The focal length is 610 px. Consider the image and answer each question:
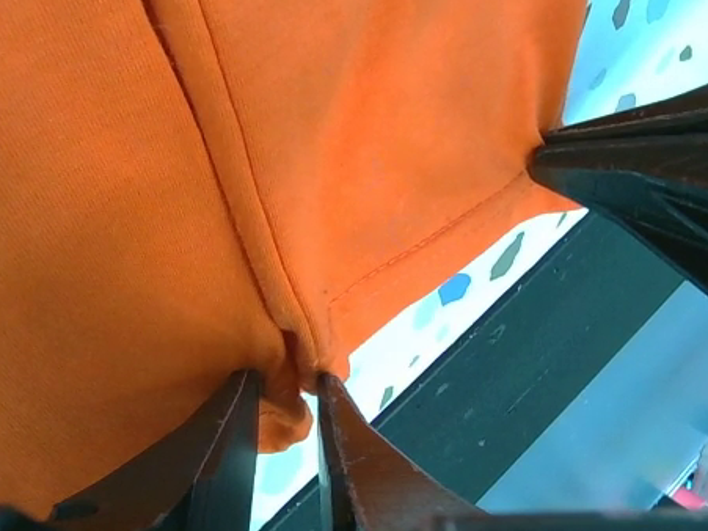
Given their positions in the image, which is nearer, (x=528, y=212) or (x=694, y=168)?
(x=694, y=168)

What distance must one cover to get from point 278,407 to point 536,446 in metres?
0.20

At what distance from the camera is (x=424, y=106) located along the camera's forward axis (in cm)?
14.6

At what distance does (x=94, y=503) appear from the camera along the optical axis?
0.07 meters

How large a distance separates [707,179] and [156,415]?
0.418 feet

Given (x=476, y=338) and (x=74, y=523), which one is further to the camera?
(x=476, y=338)

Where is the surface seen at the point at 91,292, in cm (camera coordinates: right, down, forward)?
(-4.8, 0.5, 10.9)

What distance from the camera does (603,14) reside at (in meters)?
0.18

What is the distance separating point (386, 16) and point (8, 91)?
0.244ft

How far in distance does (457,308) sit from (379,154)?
3.16 inches

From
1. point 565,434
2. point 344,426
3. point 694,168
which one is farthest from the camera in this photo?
point 565,434

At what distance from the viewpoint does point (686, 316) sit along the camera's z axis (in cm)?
37.4

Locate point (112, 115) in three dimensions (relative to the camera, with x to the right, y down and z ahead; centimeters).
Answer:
(-3.9, -2.4, 9.8)

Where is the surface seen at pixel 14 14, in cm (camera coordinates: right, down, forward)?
(-4.7, -3.5, 8.3)

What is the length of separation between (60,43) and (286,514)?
6.18 inches

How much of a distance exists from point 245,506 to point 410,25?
10.2 cm

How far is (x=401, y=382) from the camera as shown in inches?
8.10

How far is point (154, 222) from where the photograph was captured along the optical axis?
11.1 cm

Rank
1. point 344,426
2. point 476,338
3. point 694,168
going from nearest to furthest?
point 344,426 < point 694,168 < point 476,338

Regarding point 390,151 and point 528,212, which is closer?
point 390,151

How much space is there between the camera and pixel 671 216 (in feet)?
0.51

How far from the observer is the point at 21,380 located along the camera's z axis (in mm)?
108

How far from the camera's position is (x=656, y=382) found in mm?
397
